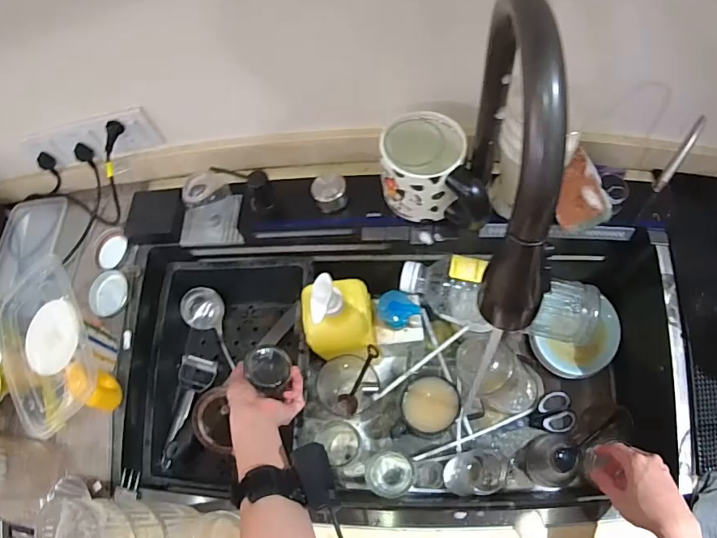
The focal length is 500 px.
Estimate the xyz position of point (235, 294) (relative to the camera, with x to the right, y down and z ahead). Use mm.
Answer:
(-186, 37, 740)

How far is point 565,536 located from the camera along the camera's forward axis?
47.5 cm

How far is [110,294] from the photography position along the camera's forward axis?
0.629 meters

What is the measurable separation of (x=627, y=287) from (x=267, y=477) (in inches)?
21.85

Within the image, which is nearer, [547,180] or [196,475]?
[547,180]

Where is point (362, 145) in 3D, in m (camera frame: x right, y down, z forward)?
(0.004, -0.169, 0.666)

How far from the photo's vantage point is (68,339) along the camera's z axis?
0.507 meters

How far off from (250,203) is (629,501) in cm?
56.6

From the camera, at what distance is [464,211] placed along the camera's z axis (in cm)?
57.0

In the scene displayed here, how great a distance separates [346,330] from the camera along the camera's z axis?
590 millimetres

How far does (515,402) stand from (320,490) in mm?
407

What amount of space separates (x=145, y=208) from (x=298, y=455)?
0.483 m

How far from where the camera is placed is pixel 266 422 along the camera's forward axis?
500 mm

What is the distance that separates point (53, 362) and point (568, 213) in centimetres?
64.0

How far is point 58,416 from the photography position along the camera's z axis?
0.511 m

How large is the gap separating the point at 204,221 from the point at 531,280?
1.502ft

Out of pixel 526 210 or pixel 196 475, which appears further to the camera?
pixel 196 475

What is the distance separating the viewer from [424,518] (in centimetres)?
51.3

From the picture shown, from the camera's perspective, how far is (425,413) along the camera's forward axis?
2.127 feet

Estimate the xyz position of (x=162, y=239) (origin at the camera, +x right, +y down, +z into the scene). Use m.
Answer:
(-0.263, -0.044, 0.634)
